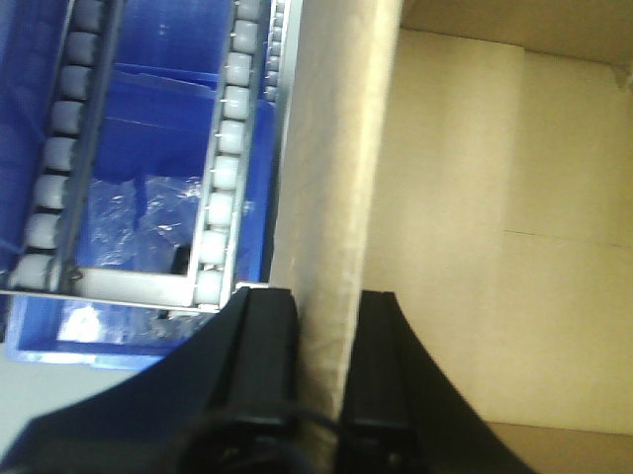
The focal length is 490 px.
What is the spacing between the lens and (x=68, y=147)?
445mm

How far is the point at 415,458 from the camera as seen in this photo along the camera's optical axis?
68 millimetres

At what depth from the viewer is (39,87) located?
431 millimetres

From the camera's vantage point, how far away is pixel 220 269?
0.439 metres

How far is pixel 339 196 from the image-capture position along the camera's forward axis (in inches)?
3.70

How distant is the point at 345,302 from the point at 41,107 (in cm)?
43.9

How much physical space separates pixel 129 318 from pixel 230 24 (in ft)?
1.840

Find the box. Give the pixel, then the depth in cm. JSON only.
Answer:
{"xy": [336, 148], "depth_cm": 9.7}

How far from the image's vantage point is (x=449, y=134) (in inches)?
13.25

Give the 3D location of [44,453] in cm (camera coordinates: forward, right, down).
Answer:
(5.8, -3.1, 2.8)

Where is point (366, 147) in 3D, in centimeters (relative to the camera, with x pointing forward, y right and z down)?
(9.3, 1.2, -1.3)

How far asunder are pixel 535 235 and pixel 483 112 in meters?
0.094

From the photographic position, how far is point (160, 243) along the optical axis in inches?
33.58

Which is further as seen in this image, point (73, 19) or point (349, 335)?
point (73, 19)

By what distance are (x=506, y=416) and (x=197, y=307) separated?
26.2cm

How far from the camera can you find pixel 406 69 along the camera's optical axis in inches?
13.62

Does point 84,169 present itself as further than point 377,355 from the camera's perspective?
Yes

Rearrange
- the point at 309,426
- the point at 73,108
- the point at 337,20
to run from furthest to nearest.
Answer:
the point at 73,108, the point at 337,20, the point at 309,426
